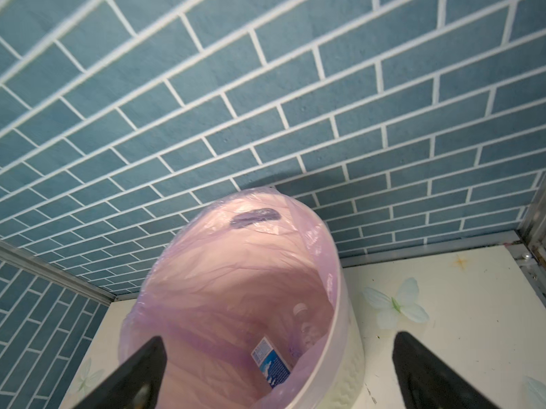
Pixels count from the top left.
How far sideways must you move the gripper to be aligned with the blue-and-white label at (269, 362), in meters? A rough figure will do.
left: 0.01
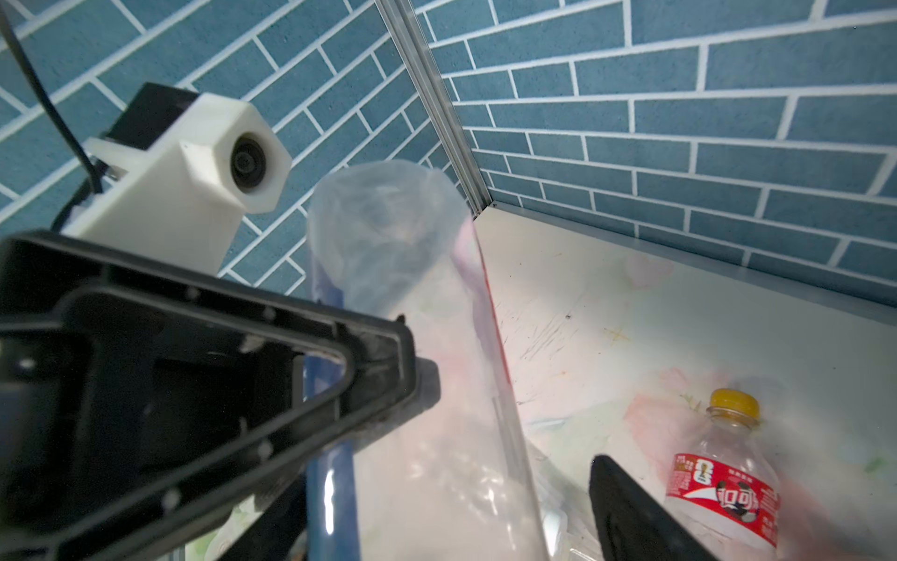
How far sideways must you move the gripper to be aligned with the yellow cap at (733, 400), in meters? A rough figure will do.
right: 0.22
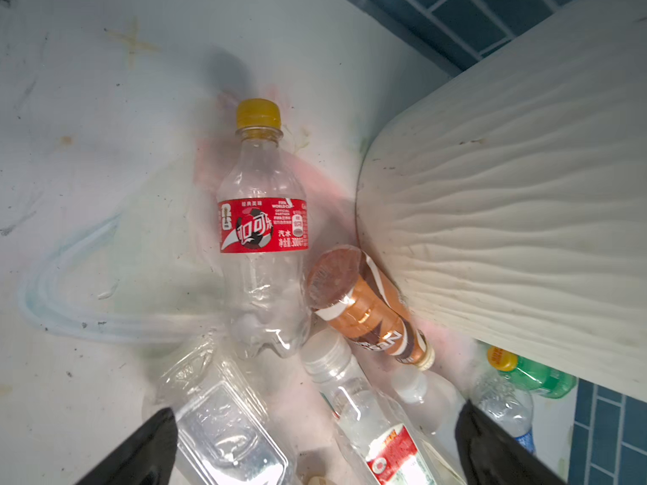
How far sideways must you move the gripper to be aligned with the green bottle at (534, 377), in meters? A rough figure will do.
right: 0.28
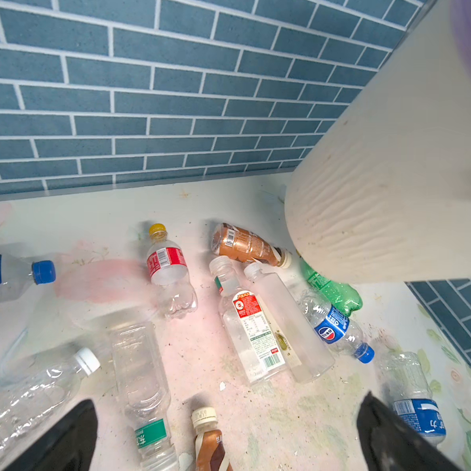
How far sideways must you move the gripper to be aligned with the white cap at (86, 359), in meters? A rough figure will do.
left: 0.17
